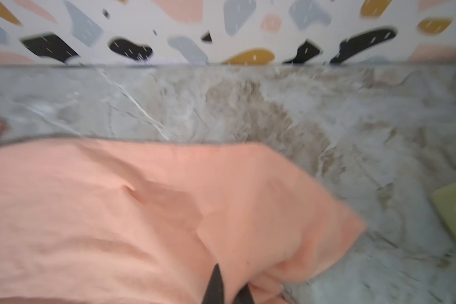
How far are you from the cloth at x=96, y=228? Measure from the fingertips. around 12.6 cm
